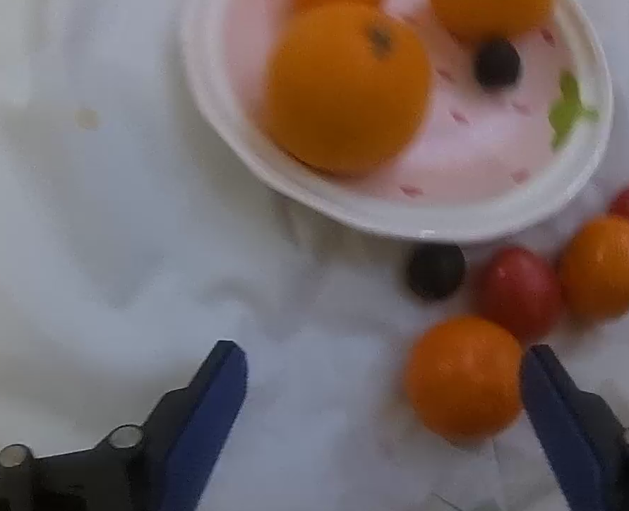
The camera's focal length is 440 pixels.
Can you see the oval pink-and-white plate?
Yes
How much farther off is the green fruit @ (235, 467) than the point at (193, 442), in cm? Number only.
No green fruit in this image
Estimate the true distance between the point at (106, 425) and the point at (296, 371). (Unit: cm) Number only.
7.6
